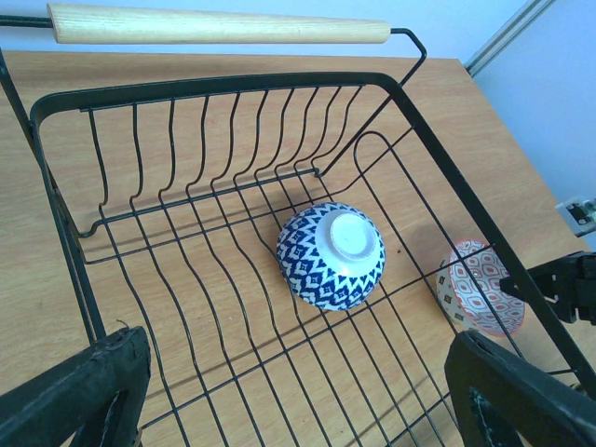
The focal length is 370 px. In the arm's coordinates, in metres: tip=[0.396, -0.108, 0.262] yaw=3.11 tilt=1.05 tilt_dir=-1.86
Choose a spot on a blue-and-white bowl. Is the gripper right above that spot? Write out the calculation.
Blue-and-white bowl: pixel (330, 246)
Going straight down, the gripper lands at: (173, 406)
Offset right in the picture ≈ 0.108 m
Offset up in the picture ≈ 0.134 m
Picture right, in the arm's axes = (cos(yaw), sin(yaw)) = (cos(3.11), sin(3.11)) = (-1.000, 0.032)
Picture up, in the arm's axes = (-sin(yaw), cos(yaw)) = (-0.032, -1.000)
Move = offset right × picture right + offset up × picture up = 0.108 × (-1.000, 0.032) + 0.134 × (-0.032, -1.000) = (-0.112, -0.131) m
New position = tip + move = (0.396, -0.108) + (-0.112, -0.131) = (0.284, -0.239) m
Length of the move = √((-0.112)² + (-0.131)²) = 0.172 m
Lined up (within 0.02 m)? 0.172 ≥ 0.02, so no
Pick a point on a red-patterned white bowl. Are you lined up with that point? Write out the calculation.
Red-patterned white bowl: pixel (462, 302)
Going straight down, the gripper lands at: (173, 406)
Offset right in the picture ≈ 0.290 m
Offset up in the picture ≈ 0.115 m
Picture right, in the arm's axes = (cos(yaw), sin(yaw)) = (cos(3.11), sin(3.11)) = (-1.000, 0.032)
Picture up, in the arm's axes = (-sin(yaw), cos(yaw)) = (-0.032, -1.000)
Move = offset right × picture right + offset up × picture up = 0.290 × (-1.000, 0.032) + 0.115 × (-0.032, -1.000) = (-0.294, -0.106) m
New position = tip + move = (0.396, -0.108) + (-0.294, -0.106) = (0.102, -0.214) m
Length of the move = √((-0.294)² + (-0.106)²) = 0.313 m
Lined up (within 0.02 m)? 0.313 ≥ 0.02, so no
